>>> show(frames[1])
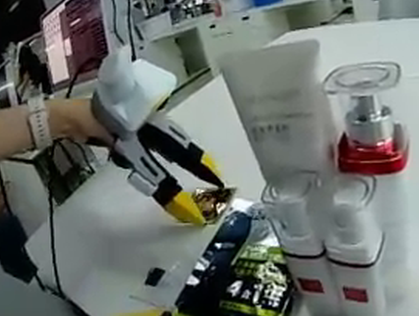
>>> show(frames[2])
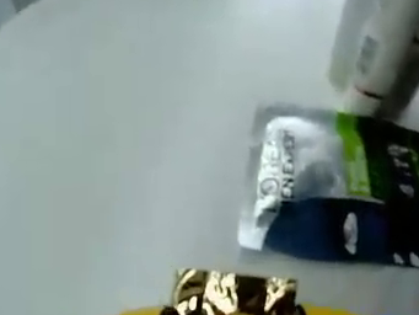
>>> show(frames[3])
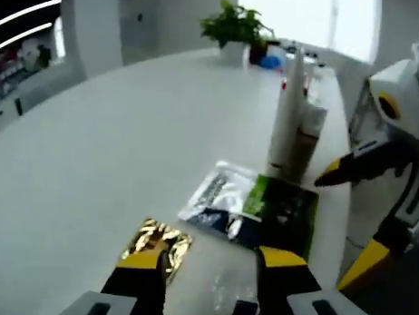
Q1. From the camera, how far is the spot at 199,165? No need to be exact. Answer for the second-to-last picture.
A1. About 17 centimeters

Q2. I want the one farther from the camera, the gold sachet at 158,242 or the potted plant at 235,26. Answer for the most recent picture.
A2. The potted plant

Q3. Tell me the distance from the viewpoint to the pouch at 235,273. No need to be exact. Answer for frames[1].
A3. About 28 centimeters

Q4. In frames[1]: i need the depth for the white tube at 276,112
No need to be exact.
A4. About 17 centimeters

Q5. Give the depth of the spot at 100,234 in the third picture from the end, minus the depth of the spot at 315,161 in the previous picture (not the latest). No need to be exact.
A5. 29 centimeters

